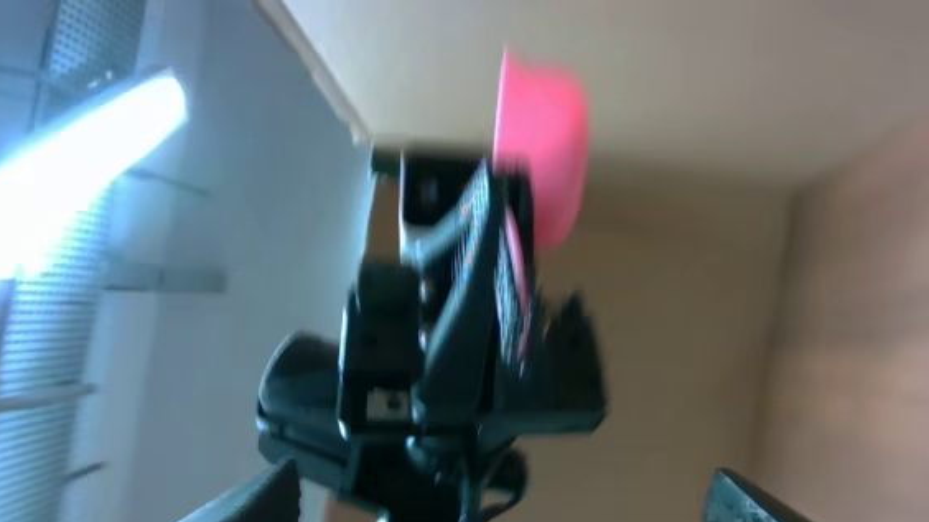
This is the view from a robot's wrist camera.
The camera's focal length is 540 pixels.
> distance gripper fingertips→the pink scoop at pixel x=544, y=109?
Close to 12.4 cm.
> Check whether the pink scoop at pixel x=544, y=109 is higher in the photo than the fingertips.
Yes.
